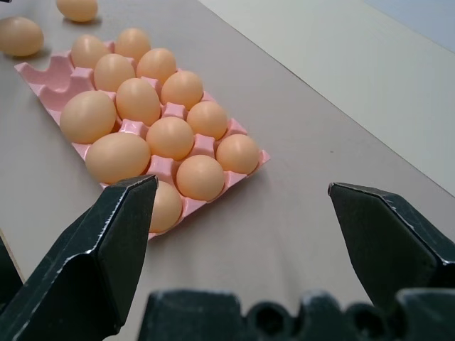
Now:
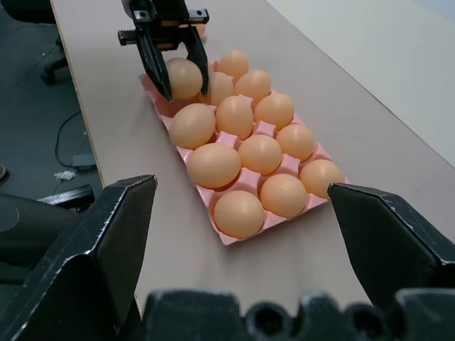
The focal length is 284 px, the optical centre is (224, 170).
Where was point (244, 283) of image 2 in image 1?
[173, 279]
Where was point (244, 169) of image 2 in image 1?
[154, 157]
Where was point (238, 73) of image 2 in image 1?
[138, 53]
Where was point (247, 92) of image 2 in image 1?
[150, 73]
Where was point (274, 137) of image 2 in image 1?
[184, 118]
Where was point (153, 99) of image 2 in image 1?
[37, 92]
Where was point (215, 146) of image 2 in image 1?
[118, 136]
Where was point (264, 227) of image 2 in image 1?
[183, 215]
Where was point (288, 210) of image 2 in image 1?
[208, 192]
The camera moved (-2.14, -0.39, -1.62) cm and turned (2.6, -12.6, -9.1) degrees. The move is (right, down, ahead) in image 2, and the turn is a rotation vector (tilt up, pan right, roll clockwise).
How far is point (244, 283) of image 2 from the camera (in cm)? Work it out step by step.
Match in image 1: (173, 279)
Lens distortion: small
Without the rotation = (173, 279) rotated by (-2.6, 12.6, 9.1) degrees = (218, 287)
Parallax in x = 218 - 244 = -26 px
Pixels from centre = 218 - 224 = -6 px
Depth = (focal length · move right - pixels from centre · move ahead) / parallax = (284 · (-2.14) - (-6) · (-1.62)) / (-26) = (-607.76 - 9.72) / (-26) = -617.48 / (-26) = 23.7 cm
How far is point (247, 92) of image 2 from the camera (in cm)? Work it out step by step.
Match in image 1: (150, 73)
Lens distortion: small
Without the rotation = (150, 73) rotated by (-2.6, 12.6, 9.1) degrees = (229, 84)
Parallax in x = 229 - 247 = -18 px
Pixels from centre = 229 - 224 = 5 px
Depth = (focal length · move right - pixels from centre · move ahead) / parallax = (284 · (-2.14) - 5 · (-1.62)) / (-18) = (-607.76 - (-8.1)) / (-18) = -599.66 / (-18) = 33.3 cm
